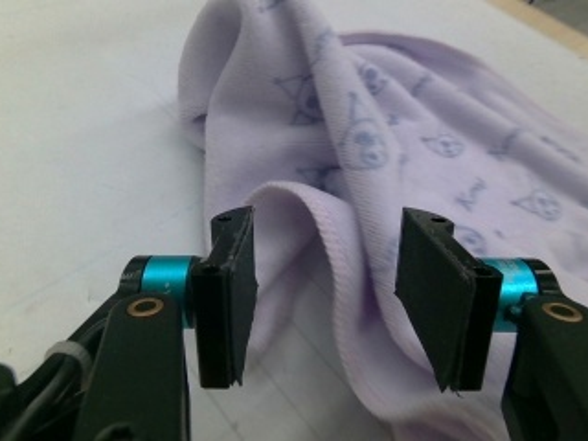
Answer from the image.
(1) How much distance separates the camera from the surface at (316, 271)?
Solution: 6.6 inches
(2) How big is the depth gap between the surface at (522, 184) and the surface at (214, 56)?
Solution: 1.4 inches
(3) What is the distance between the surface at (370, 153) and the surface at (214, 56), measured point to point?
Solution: 3.6 inches
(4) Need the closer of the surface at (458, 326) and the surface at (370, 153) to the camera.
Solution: the surface at (458, 326)
